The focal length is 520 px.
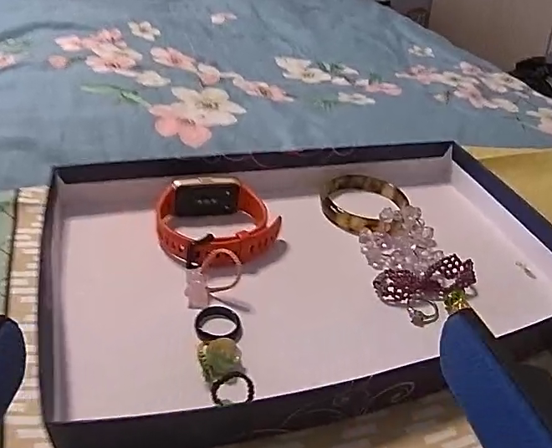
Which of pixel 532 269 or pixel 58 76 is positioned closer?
pixel 532 269

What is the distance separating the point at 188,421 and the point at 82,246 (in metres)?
0.148

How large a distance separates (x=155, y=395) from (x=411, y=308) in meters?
0.144

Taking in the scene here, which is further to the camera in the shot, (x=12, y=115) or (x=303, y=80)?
(x=303, y=80)

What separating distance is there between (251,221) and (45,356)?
0.548 ft

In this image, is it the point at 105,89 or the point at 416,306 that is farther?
the point at 105,89

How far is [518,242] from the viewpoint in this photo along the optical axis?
0.330 meters

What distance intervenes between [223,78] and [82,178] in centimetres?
45.4

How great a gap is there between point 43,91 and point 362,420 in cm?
52.2

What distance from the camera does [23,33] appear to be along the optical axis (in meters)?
0.748

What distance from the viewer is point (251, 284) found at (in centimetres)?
27.7

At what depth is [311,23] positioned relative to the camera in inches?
45.72

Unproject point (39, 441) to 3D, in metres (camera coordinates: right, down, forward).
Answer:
(-0.093, 0.091, 0.181)

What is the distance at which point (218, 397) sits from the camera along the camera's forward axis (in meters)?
0.215

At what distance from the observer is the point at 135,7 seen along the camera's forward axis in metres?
1.019

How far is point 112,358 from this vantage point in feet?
0.734

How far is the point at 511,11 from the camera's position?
1.999 m

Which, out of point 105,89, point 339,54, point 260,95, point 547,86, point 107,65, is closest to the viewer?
point 105,89

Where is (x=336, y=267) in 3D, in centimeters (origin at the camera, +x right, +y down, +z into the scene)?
(3.5, 2.5, 29.8)

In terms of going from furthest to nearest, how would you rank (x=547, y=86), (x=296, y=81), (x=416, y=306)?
(x=547, y=86) > (x=296, y=81) > (x=416, y=306)

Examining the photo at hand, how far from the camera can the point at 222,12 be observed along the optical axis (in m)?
1.166

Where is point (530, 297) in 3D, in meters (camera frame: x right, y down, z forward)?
(0.157, 0.048, 0.289)

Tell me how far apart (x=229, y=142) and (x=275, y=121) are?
9.0cm
